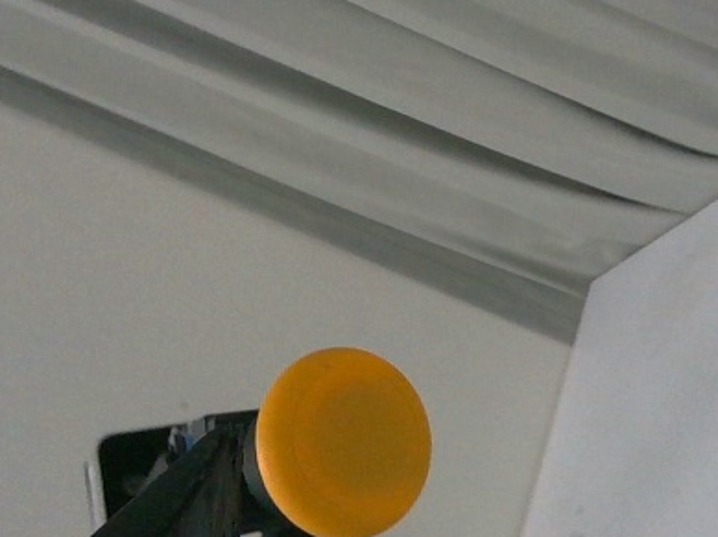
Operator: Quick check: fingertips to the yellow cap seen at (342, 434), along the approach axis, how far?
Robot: about 3.3 centimetres
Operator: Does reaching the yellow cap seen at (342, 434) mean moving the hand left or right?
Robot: left
